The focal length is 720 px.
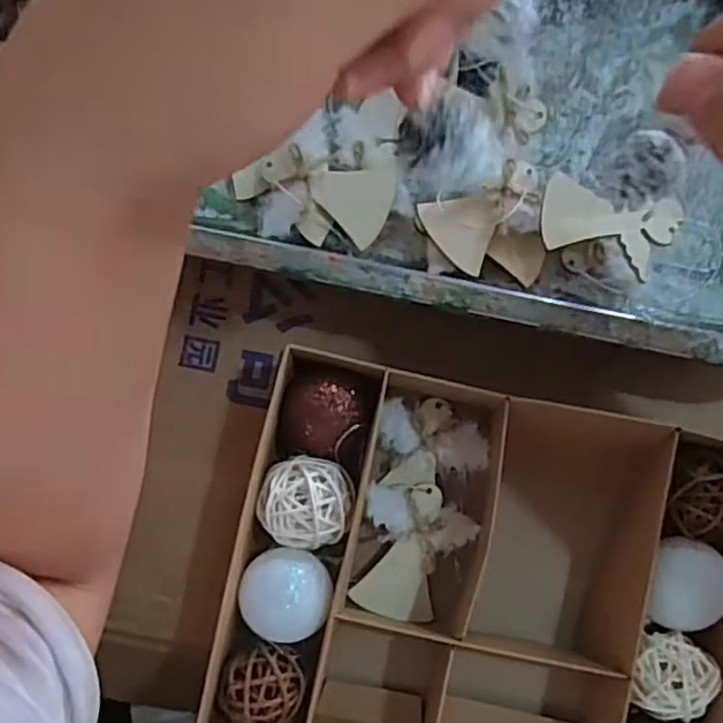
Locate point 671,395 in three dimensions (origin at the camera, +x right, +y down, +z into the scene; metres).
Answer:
(0.141, 0.016, 0.327)

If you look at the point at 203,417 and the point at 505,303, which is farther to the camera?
the point at 203,417

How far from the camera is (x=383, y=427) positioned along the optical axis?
12.50 inches

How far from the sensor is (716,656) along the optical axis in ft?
0.921

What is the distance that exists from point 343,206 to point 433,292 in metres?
0.071

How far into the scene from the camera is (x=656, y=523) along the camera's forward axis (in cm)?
28.2

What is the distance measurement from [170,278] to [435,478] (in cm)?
15.4

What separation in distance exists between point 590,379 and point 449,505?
0.087 meters

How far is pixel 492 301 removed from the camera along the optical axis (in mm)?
288

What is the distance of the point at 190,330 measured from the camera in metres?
0.337

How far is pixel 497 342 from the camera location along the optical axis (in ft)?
1.084

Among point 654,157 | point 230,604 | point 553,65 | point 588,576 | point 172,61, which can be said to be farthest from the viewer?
point 553,65

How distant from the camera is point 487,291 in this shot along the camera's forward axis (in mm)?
288

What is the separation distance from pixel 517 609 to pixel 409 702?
6.4cm

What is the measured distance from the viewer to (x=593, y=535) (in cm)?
31.1

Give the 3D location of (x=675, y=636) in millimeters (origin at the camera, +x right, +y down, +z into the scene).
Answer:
(128, 112, 282)

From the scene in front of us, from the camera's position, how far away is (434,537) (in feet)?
1.006

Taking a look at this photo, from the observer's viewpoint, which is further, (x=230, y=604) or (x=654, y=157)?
(x=230, y=604)

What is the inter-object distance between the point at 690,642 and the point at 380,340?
18.4cm

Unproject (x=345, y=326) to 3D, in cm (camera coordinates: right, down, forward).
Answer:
(-0.7, -1.5, 33.7)

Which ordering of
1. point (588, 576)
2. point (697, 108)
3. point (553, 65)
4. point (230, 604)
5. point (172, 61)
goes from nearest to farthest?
point (172, 61)
point (697, 108)
point (230, 604)
point (588, 576)
point (553, 65)

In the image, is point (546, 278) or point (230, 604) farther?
point (546, 278)

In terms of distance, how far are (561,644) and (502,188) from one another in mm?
204
